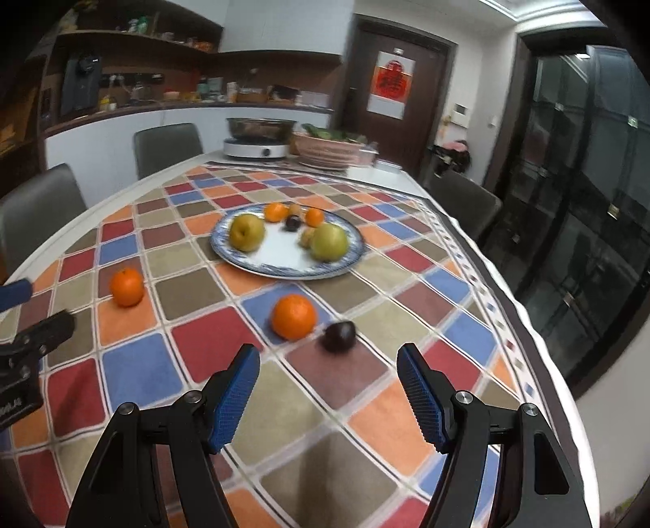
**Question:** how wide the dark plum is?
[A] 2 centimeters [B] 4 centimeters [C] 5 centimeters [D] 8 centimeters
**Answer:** B

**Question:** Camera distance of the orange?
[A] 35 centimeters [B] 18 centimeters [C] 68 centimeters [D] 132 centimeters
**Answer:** B

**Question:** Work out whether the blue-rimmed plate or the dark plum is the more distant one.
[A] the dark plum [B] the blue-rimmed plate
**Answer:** B

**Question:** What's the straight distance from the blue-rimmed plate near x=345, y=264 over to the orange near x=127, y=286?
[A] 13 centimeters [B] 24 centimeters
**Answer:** B

